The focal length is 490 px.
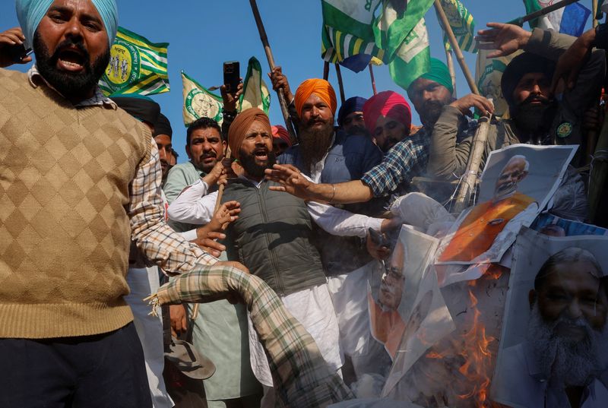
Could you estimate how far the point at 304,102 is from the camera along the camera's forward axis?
3.83 m

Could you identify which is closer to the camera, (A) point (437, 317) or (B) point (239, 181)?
(A) point (437, 317)

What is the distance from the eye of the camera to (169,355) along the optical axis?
322cm

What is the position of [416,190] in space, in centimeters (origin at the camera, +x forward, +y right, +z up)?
(313, 72, 9)

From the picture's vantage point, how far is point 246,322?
3584mm

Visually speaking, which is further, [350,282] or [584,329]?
[350,282]

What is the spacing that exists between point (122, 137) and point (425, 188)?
1912mm

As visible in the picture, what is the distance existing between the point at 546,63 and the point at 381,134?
1.16 meters

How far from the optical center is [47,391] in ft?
4.97

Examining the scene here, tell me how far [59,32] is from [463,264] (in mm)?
1920

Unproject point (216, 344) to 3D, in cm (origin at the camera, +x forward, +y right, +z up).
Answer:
(360, -65, -104)

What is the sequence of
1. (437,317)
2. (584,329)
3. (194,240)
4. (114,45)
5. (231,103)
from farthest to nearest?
(114,45) > (231,103) > (194,240) > (437,317) > (584,329)

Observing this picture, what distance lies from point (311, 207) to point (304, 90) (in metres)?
1.05

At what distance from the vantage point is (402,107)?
365 centimetres

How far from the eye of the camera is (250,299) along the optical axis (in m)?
1.71

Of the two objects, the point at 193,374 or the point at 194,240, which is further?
the point at 193,374

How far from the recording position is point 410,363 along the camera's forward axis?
234cm

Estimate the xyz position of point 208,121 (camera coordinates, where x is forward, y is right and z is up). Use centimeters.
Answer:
(455, -89, 77)

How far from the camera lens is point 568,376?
1896 mm

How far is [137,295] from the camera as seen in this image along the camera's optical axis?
115 inches

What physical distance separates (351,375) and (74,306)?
6.79 feet

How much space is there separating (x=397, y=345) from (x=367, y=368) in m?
0.56

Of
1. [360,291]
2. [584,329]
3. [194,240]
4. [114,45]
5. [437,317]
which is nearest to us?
[584,329]
